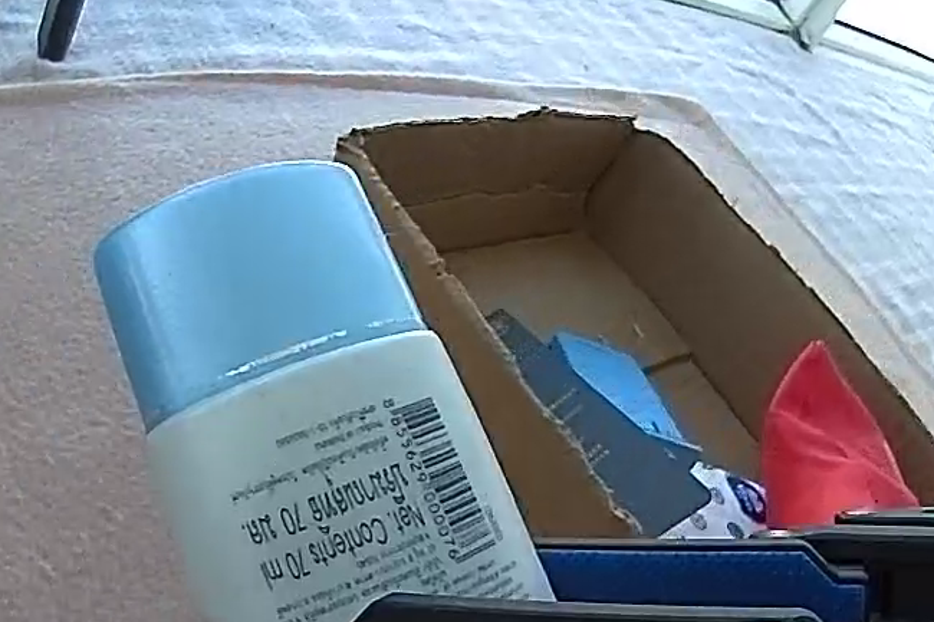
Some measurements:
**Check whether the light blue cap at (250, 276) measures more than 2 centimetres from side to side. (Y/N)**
Y.

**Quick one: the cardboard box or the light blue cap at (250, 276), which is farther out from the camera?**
cardboard box

